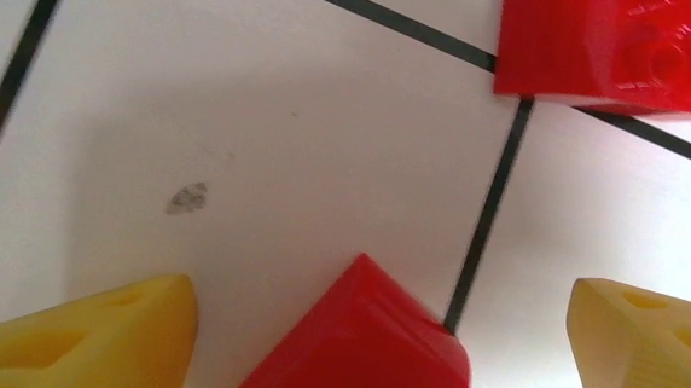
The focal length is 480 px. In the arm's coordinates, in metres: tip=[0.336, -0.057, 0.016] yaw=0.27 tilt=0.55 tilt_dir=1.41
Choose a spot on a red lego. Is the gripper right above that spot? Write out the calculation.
Red lego: pixel (615, 28)
Spot straight below the gripper: (382, 301)
Offset right in the image ≈ 0.046 m
Offset up in the image ≈ 0.054 m
Image right, in the arm's axes = (cos(yaw), sin(yaw)) = (cos(0.27), sin(0.27)) = (0.964, 0.267)
Image up, in the arm's axes = (-sin(yaw), cos(yaw)) = (-0.267, 0.964)
Move = offset right × image right + offset up × image up = 0.046 × (0.964, 0.267) + 0.054 × (-0.267, 0.964) = (0.030, 0.064) m
Target = tip + move = (0.336, -0.057) + (0.030, 0.064) = (0.366, 0.007) m
Length of the move = √(0.030² + 0.064²) = 0.071 m
Lined up (within 0.02 m)? 0.071 ≥ 0.02, so no
